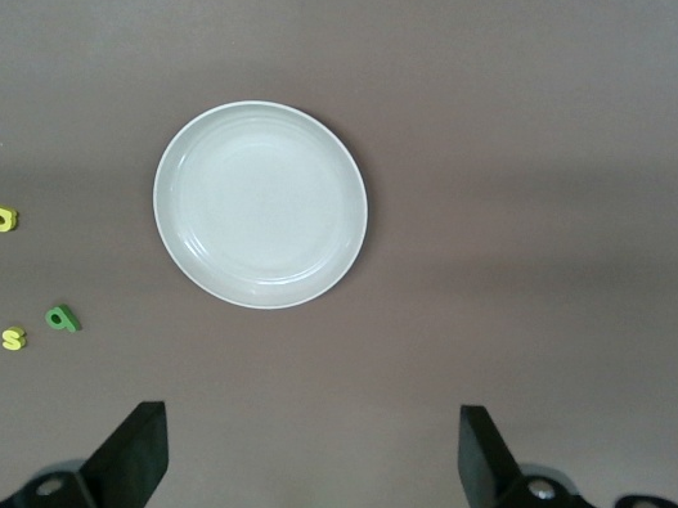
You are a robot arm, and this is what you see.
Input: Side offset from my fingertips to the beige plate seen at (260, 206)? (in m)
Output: left by 0.073 meters
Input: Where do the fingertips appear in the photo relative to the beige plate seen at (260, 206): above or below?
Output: below
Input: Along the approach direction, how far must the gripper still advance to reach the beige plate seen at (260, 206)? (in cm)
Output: 32.3 centimeters
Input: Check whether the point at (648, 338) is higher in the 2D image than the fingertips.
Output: yes
